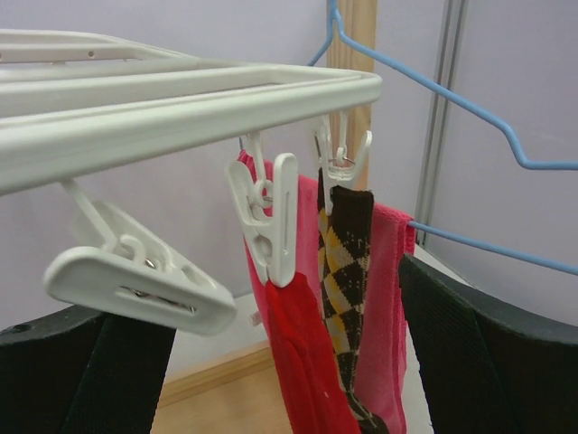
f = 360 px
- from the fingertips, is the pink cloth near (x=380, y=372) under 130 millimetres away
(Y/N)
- N
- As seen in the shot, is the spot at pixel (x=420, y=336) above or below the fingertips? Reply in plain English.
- In the shot, the spot at pixel (x=420, y=336) is below the fingertips.
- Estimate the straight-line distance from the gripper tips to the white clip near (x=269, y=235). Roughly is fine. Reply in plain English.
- My estimate: 17 millimetres.
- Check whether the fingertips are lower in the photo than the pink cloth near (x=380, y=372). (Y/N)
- N.
